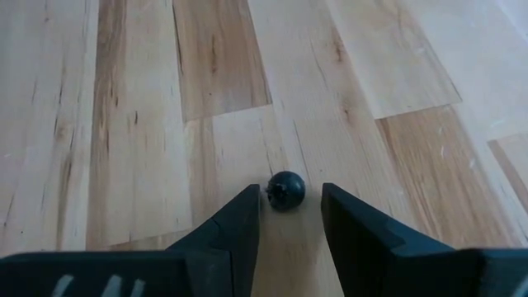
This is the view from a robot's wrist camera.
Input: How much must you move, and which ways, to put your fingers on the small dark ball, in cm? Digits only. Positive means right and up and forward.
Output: [-0.4, 0.5, -0.4]
